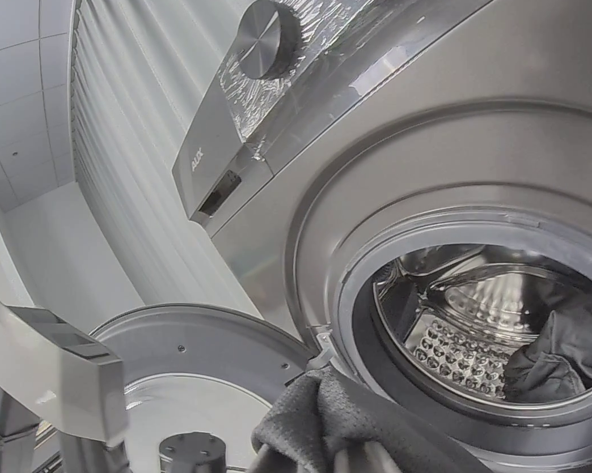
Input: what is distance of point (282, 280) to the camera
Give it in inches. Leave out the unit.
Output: 13.6
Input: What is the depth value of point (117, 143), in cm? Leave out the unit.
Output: 186.6
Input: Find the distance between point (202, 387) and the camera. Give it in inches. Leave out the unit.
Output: 13.2
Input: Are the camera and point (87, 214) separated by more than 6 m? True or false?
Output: False
